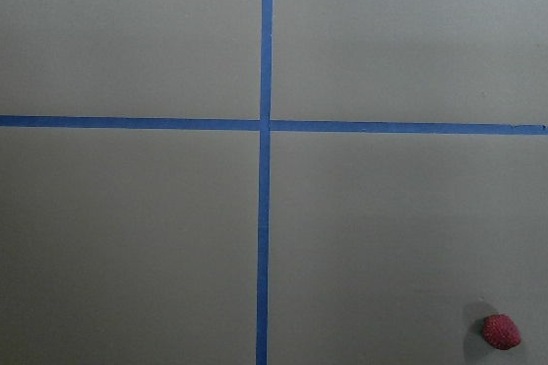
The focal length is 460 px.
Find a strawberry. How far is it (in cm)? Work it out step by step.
Pixel: (501, 333)
Opposite edges: (485, 339), (514, 324)
Size in the image = sqrt((514 - 485)**2 + (339 - 324)**2) = 33 px
True size ~ 2.9 cm
Depth = focal length * true size / size in the image = 460 * 2.9 / 33 = 40.4 cm
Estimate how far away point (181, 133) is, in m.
0.420
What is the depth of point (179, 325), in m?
0.415
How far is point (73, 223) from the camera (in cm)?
41.4
